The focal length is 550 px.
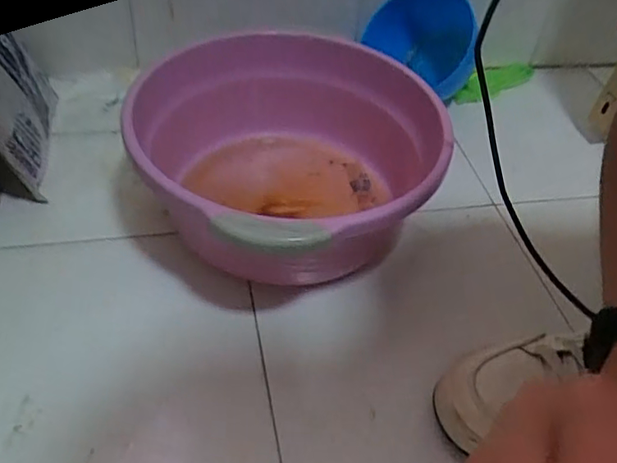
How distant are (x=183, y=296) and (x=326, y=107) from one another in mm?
288

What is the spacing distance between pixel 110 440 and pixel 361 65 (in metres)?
0.451

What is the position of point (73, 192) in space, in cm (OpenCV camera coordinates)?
(-26.4, -4.4, 61.9)

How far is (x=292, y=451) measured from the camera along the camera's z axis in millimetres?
429

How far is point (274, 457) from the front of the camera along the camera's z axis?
1.396ft

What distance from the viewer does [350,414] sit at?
456 millimetres

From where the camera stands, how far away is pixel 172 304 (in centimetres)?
51.4

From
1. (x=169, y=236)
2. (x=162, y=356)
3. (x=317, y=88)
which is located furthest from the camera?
(x=317, y=88)

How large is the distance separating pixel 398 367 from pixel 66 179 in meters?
0.419

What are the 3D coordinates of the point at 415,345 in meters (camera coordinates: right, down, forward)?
(0.098, 0.104, 0.506)

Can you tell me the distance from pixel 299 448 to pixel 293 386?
0.178ft

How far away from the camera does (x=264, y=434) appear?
0.437 m

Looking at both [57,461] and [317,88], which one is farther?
[317,88]

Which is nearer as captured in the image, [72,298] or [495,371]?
[495,371]

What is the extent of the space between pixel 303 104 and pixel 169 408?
377mm

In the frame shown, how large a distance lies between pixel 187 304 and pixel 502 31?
0.558 meters

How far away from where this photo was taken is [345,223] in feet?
1.382

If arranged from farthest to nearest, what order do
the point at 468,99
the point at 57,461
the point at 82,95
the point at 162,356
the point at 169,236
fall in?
the point at 468,99, the point at 82,95, the point at 169,236, the point at 162,356, the point at 57,461

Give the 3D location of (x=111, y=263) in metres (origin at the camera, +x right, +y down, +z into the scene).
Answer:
(-0.191, 0.031, 0.534)

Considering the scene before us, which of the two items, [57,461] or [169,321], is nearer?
[57,461]

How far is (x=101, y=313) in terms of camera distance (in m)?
0.504

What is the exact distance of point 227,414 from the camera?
0.447 meters

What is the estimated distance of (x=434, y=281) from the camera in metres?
0.559
